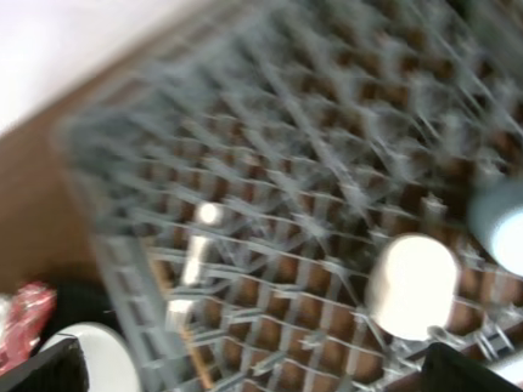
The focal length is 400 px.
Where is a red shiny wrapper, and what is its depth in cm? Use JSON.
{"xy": [28, 314], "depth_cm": 56.5}
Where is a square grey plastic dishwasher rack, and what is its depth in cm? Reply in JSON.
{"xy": [326, 114], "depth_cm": 47.4}
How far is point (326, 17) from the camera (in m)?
0.492
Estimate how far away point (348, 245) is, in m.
0.438
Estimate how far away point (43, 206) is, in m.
0.622
